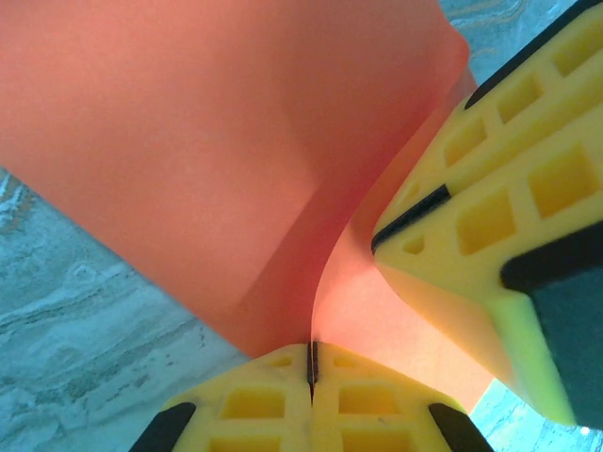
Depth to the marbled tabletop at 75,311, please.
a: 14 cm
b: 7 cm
b
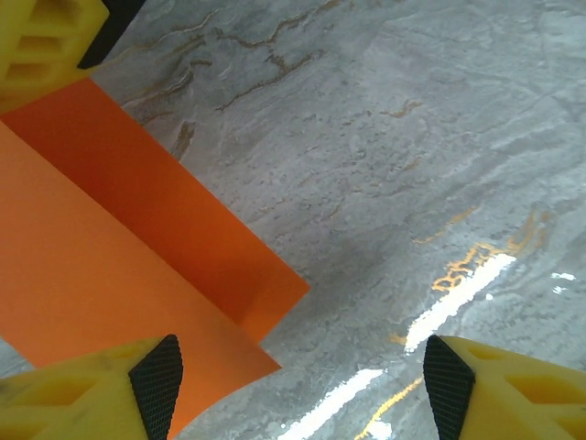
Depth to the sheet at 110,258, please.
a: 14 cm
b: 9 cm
a
